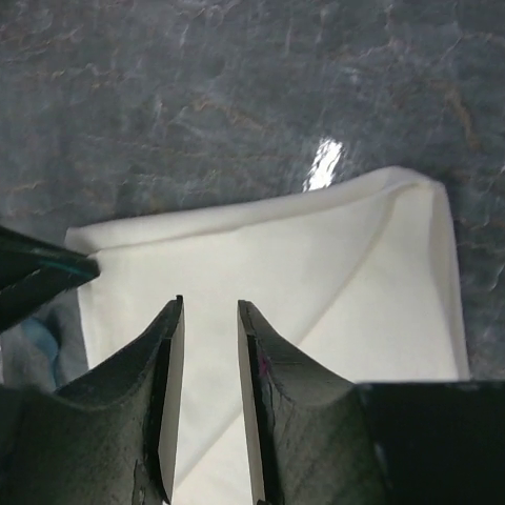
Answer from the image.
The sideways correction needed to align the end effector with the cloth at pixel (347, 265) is 2.6 in to the right.
